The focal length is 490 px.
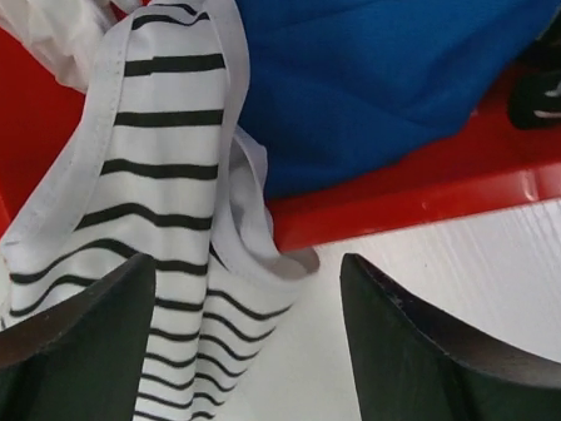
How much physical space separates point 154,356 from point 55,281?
0.170 ft

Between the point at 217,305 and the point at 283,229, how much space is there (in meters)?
0.046

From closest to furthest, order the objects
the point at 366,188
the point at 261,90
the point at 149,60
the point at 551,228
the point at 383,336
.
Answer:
the point at 383,336 → the point at 149,60 → the point at 366,188 → the point at 261,90 → the point at 551,228

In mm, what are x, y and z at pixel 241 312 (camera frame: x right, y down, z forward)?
(-17, 43, 208)

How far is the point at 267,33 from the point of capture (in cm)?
20.7

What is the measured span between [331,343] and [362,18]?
0.173 m

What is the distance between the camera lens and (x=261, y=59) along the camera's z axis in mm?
208

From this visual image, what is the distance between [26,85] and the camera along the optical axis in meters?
0.227

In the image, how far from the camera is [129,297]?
114 mm

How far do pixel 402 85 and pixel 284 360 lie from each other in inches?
6.74

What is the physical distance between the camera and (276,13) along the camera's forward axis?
207 mm

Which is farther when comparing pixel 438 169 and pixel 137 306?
pixel 438 169

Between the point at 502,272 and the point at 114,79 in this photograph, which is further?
the point at 502,272

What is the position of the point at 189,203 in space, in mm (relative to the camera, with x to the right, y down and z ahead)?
(-31, -2, 168)

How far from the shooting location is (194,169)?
16.4 cm

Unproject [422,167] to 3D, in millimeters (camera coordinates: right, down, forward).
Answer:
(52, -16, 181)

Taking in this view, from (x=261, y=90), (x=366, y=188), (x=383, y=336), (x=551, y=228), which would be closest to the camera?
(x=383, y=336)

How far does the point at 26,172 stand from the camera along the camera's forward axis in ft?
0.722

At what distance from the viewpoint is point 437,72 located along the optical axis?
0.196 meters

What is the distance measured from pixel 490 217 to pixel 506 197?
86 millimetres

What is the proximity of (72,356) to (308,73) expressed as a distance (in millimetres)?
155

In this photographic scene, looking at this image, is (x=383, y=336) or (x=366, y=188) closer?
(x=383, y=336)

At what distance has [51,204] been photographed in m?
0.183
